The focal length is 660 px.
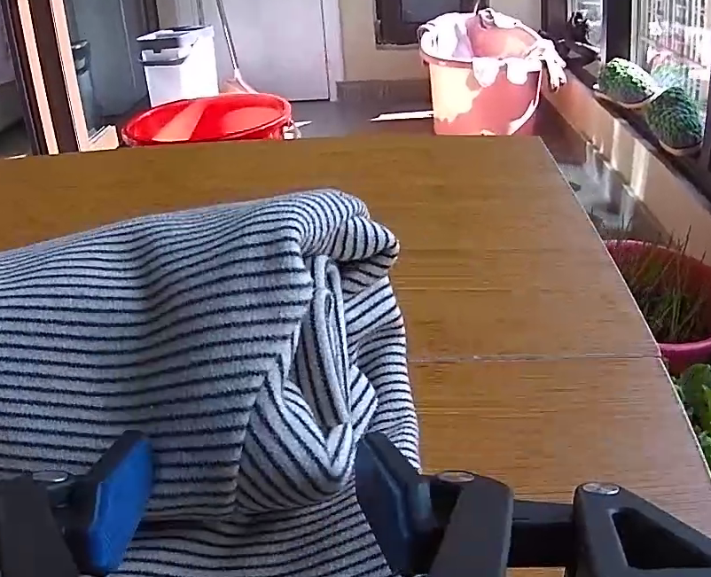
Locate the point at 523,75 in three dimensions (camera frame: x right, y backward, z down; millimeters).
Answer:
(506, -1836, -615)

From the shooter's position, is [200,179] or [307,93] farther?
[307,93]

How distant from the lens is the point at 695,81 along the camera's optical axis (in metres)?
1.366

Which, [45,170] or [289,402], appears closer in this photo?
[289,402]

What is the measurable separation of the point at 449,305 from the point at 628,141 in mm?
1435

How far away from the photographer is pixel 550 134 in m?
1.964

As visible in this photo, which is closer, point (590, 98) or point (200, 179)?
point (200, 179)

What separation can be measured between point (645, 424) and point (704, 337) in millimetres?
896

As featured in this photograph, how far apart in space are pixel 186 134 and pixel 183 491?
1.360m

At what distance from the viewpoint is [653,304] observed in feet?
3.419

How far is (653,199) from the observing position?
4.494ft

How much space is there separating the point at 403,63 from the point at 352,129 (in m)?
0.500

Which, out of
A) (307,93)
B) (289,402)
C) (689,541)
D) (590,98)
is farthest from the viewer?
(307,93)

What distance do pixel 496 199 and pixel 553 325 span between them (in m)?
0.130

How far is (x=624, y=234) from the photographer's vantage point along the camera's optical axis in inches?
57.52

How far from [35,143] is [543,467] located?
70.35 inches

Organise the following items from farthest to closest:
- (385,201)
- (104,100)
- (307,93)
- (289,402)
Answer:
(307,93), (104,100), (385,201), (289,402)

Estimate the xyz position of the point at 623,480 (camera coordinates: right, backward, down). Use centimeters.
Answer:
(8.8, -19.6, 6.1)

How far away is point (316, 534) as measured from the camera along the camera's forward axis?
0.156 meters

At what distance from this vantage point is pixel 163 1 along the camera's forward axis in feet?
7.448

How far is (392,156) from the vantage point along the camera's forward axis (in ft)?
1.459

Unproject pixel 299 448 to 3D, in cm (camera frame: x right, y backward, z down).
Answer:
(-1.3, -15.1, 3.7)

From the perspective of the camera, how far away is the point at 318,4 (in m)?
2.337
